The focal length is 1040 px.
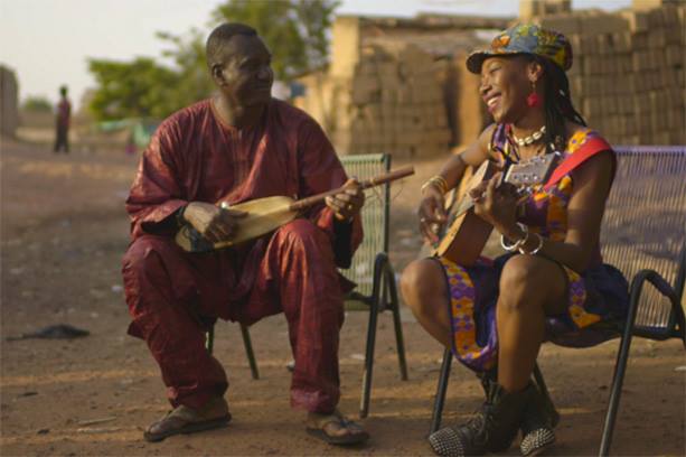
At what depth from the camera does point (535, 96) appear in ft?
12.5

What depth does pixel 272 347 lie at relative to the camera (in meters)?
6.05

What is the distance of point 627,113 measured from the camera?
48.8 ft

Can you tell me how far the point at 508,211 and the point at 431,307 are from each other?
52 cm

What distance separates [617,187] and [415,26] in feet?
58.2

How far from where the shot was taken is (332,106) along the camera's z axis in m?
18.9

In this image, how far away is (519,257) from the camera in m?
3.51

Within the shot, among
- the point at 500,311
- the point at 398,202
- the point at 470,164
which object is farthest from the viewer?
the point at 398,202

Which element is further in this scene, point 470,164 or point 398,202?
point 398,202

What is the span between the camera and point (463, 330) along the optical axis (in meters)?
3.72

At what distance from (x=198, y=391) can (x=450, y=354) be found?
1.04 meters

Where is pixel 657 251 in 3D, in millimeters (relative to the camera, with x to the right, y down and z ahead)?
(1352, 99, 4484)

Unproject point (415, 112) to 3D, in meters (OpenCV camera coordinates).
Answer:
(1.28, -2.05, 18.42)

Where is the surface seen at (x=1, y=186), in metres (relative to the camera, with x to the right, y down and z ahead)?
(-5.01, -0.62, 15.31)

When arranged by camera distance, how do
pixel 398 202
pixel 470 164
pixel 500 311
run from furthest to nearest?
pixel 398 202, pixel 470 164, pixel 500 311

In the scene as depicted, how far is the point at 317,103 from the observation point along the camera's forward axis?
19.7m

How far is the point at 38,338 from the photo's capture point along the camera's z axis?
6.45 metres

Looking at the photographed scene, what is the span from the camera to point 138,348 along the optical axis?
612 cm

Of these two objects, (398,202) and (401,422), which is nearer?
(401,422)

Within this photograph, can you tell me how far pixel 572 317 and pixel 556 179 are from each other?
0.49m

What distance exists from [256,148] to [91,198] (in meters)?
10.9

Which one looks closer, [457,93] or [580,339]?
[580,339]

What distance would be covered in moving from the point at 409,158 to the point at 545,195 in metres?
15.0
